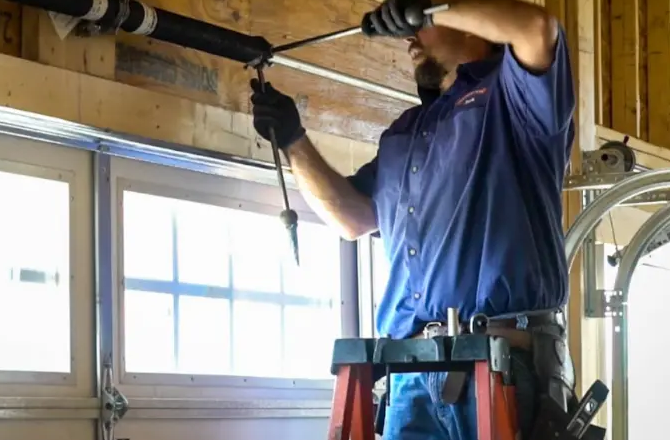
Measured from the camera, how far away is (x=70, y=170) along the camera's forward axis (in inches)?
121

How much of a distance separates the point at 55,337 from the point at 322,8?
135 centimetres

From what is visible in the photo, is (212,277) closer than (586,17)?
Yes

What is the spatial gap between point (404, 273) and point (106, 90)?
807 millimetres

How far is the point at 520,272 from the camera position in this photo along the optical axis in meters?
2.77

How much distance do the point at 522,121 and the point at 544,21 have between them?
0.26 metres

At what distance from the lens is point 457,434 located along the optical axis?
272cm

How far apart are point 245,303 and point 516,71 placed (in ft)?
4.05

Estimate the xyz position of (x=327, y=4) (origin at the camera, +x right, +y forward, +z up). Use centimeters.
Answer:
(-2, 385, 63)

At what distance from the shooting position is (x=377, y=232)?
11.2 feet

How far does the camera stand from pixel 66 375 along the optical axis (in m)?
3.00

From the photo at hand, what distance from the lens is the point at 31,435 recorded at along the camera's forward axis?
113 inches

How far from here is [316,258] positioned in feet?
13.1

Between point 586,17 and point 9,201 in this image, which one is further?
point 586,17

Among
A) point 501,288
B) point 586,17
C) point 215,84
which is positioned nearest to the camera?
point 501,288

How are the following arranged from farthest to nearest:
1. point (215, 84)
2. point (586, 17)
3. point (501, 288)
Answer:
point (586, 17)
point (215, 84)
point (501, 288)

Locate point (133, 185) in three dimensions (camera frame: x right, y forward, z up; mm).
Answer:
(-495, 3243, 85)

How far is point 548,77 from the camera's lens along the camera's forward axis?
2.71 m

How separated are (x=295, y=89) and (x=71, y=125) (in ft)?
2.95

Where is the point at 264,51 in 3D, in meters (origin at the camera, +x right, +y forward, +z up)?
(-0.18, 3.38, 0.43)

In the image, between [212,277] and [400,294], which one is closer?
[400,294]

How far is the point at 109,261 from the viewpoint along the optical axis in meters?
3.13

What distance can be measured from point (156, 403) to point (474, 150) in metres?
1.01
